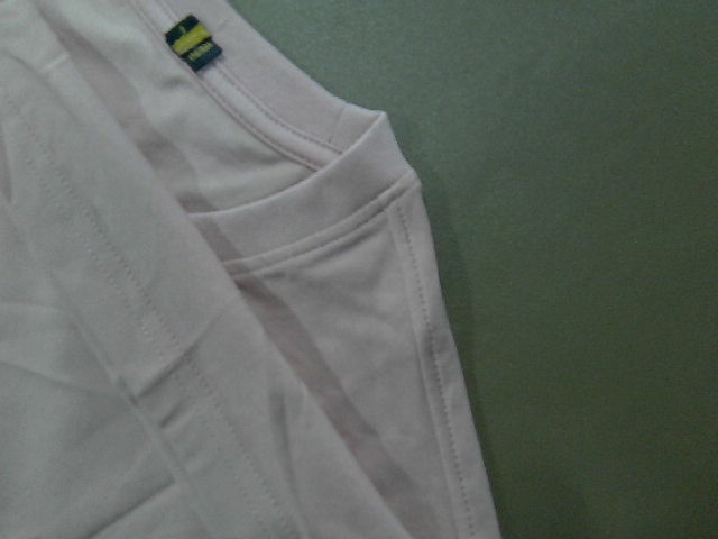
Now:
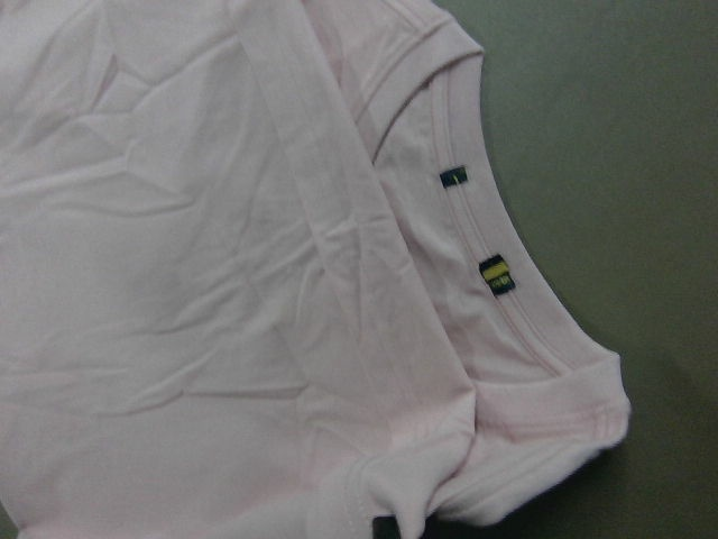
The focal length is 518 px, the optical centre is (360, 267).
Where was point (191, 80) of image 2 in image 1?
out of view
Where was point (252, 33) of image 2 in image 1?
out of view
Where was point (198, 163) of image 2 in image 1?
out of view
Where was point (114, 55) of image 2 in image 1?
out of view
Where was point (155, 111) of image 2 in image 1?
out of view
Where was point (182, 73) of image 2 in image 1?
out of view
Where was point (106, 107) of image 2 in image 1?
out of view
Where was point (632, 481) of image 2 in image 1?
out of view
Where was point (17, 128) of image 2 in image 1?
out of view
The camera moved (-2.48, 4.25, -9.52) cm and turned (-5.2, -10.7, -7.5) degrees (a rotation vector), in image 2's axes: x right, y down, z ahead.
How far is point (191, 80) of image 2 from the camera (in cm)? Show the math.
Same point in image 1: out of view, so can't triangulate
Depth by eye ≈ 28.8 cm
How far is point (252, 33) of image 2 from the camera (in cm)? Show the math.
Same point in image 1: out of view, so can't triangulate
Depth by eye ≈ 27.7 cm
